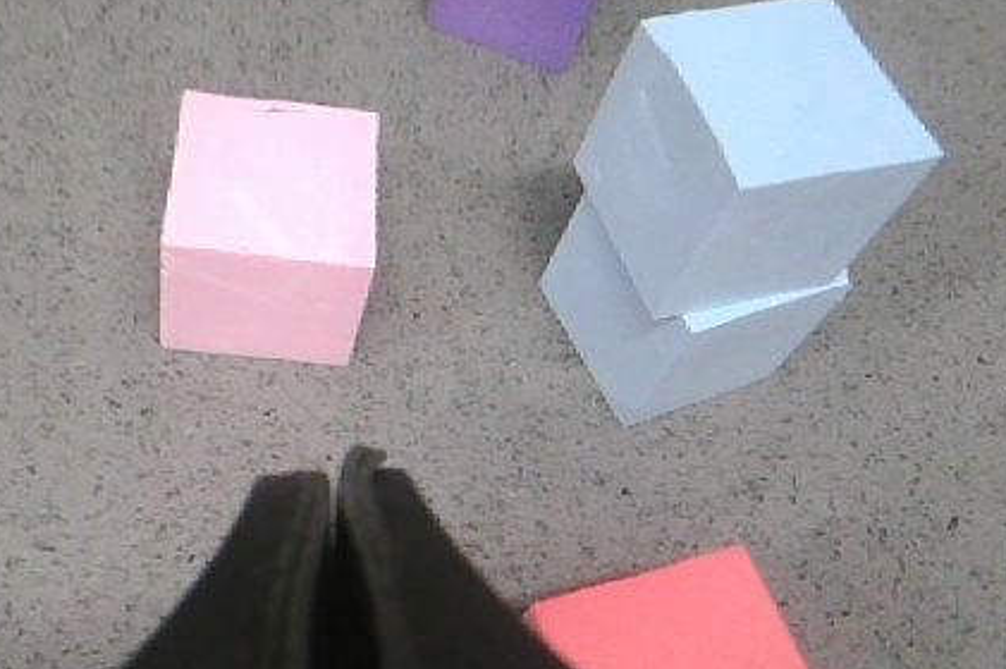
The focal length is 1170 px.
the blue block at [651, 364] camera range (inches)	14.1
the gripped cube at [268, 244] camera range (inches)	13.2
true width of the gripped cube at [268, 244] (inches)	2.4
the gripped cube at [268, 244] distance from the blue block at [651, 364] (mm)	123
